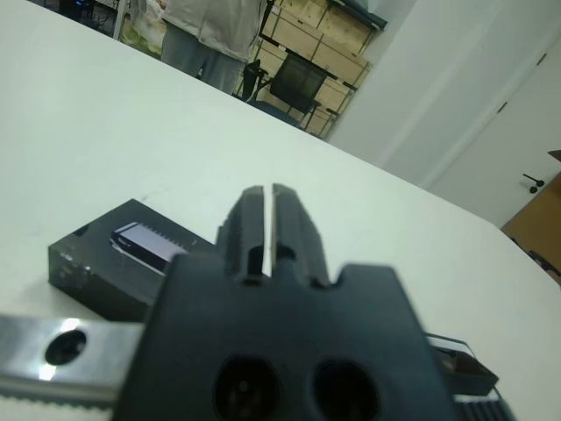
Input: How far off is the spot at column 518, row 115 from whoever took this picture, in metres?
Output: ~1.688 metres
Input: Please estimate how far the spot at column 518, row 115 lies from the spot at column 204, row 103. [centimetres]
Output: ~223.8 centimetres
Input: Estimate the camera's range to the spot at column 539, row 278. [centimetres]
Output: ~50.4 centimetres
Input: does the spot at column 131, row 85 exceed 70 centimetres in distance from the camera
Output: no
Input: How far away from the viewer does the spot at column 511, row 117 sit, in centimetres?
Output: ~173.0 centimetres
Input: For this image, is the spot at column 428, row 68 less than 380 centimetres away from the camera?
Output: yes
